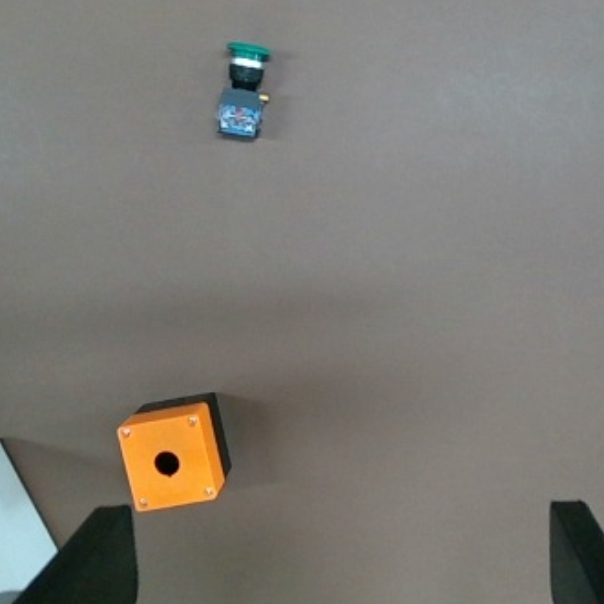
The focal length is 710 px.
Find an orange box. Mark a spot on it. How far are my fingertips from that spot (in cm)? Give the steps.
Where the fingertips would meet: at (343, 513), depth ≈ 16.4 cm
Orange box: at (172, 440), depth ≈ 60.7 cm
Ahead = object depth − fingertip depth = 60.7 − 16.4 = 44.3 cm
Right of the fingertips ≈ -17.6 cm
Down from the fingertips ≈ 9.9 cm
Total distance = √(ahead² + right² + down²) = √(44.3² + (-17.6)² + 9.9²) = 48.7 cm
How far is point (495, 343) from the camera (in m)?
0.661
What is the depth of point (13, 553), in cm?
61.4
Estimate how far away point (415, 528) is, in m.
0.683
